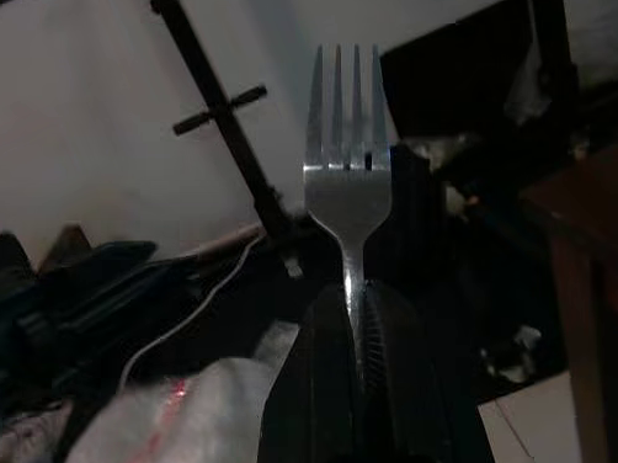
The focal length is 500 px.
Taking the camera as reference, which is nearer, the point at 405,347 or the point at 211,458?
the point at 405,347

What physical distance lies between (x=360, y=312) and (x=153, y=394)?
3.177 feet

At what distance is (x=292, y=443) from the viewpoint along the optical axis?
0.220 feet

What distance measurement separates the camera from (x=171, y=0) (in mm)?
1066

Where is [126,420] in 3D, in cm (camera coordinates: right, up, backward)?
(-33.9, -35.0, -91.4)

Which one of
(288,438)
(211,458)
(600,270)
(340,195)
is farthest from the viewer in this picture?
(211,458)

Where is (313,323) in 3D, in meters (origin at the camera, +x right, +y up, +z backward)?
(0.001, -0.016, -0.088)

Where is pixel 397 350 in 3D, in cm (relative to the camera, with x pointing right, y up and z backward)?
(1.4, -1.9, -7.9)

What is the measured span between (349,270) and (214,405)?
78.8 cm

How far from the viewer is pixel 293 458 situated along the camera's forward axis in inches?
2.58

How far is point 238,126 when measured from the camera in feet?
4.03

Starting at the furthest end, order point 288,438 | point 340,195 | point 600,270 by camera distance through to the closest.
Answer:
point 600,270
point 340,195
point 288,438

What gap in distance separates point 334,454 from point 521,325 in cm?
95.7

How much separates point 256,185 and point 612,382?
1.04 m

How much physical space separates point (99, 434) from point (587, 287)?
2.902 ft

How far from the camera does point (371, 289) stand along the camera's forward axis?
0.10 m

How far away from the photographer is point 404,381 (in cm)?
7.3

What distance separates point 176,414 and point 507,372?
592 mm

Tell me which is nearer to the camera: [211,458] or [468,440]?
[468,440]

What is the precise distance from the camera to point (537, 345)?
2.928ft

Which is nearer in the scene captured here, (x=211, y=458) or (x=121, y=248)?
(x=121, y=248)

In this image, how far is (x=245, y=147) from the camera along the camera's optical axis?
1.25 meters

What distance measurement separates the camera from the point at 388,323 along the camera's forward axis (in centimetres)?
8.8
